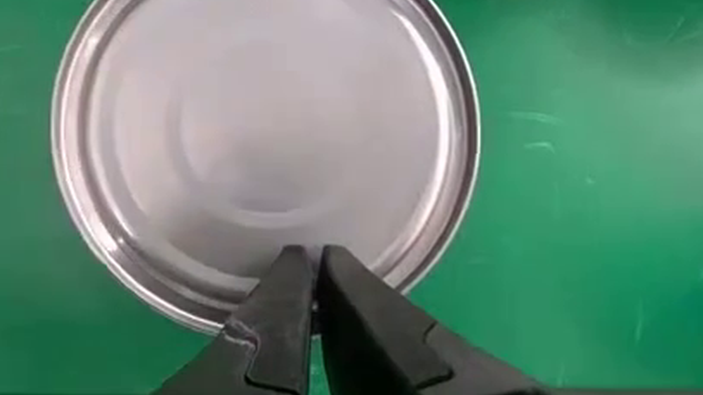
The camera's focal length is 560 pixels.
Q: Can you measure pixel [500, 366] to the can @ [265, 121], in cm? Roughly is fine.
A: approx 8 cm
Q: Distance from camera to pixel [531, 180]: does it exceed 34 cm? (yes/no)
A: No
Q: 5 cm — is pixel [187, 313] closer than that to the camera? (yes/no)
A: No
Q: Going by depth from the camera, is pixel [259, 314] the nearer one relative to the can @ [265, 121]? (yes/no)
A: Yes
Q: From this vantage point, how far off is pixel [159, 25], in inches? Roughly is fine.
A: Roughly 5 in.
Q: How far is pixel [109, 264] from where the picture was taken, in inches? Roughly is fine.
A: Maybe 5 in.
